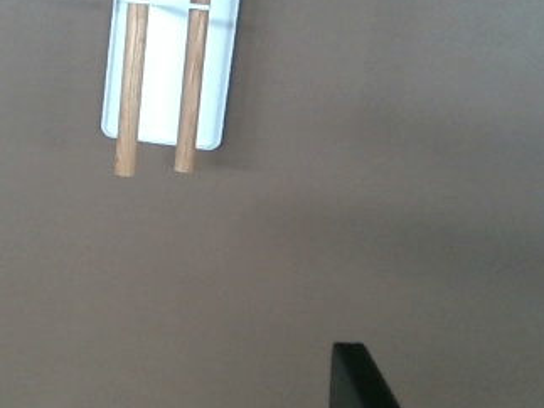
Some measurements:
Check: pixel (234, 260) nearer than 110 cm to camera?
Yes.
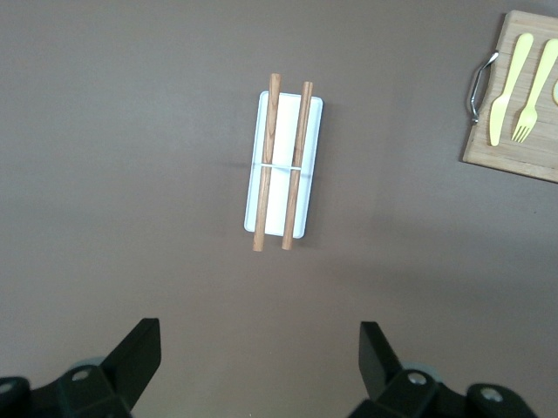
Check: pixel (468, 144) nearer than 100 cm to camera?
Yes.
